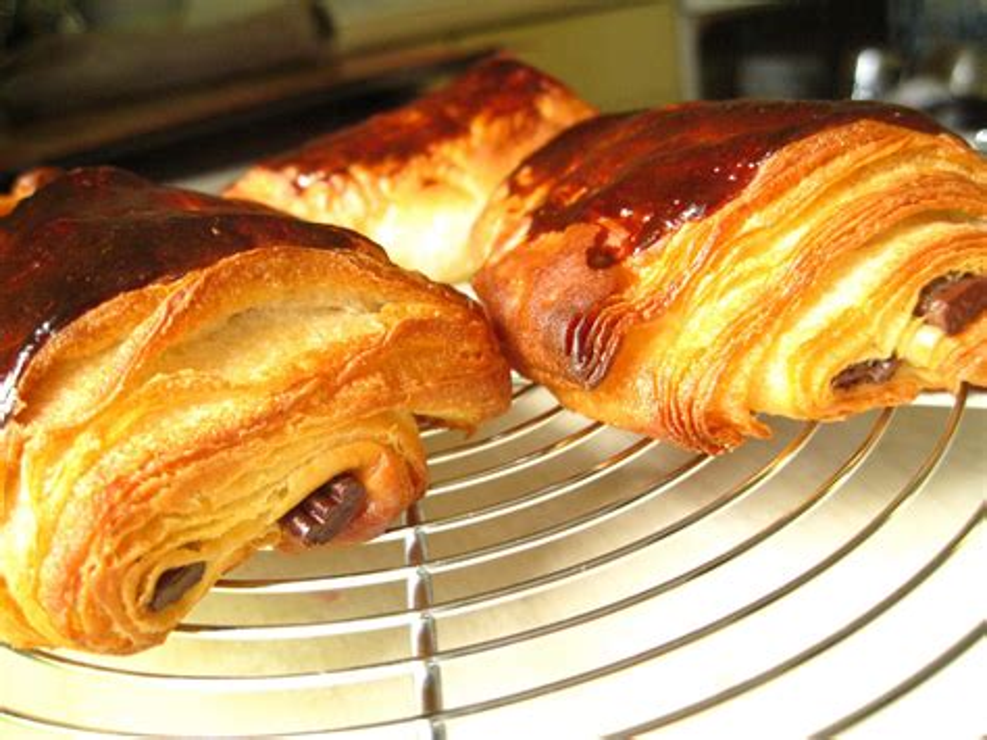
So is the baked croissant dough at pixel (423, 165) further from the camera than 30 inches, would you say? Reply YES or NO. NO
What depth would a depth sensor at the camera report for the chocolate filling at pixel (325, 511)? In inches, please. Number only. 11.0
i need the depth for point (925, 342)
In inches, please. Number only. 11.3
